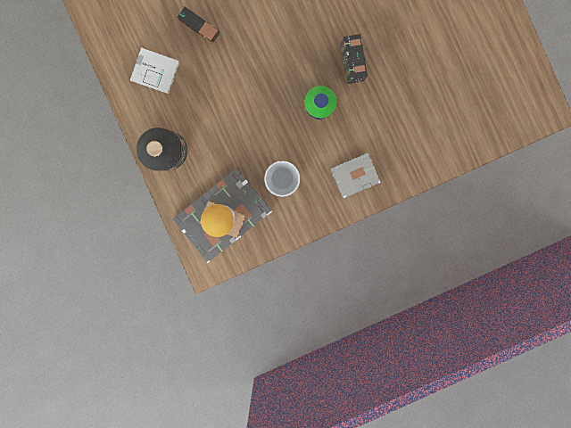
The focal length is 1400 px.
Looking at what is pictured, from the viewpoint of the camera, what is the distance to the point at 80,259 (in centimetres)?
370.9

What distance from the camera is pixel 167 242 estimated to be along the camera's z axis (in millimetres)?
3707

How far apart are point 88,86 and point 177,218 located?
0.79 meters

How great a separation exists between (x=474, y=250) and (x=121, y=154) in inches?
38.09

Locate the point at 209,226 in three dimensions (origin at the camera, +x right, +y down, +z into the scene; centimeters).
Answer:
(-15.1, 2.4, 277.1)

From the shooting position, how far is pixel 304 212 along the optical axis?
307.7 cm

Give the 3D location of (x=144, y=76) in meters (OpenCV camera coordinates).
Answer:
(-0.307, -0.300, 3.038)

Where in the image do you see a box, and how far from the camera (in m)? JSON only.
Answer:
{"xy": [355, 175], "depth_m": 3.046}

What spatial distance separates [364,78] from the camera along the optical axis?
2969mm

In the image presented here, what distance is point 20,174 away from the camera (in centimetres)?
370.1

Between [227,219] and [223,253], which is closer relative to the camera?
[227,219]

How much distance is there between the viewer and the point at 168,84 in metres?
3.04

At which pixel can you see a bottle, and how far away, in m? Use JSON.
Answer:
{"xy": [161, 149], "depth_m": 2.764}

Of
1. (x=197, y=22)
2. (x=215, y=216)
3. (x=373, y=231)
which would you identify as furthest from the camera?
(x=373, y=231)

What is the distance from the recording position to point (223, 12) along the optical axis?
3062mm

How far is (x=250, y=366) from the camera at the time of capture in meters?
3.72

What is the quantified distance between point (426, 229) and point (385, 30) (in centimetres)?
79.6

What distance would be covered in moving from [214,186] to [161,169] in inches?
9.15

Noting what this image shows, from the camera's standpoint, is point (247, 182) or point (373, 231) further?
point (373, 231)
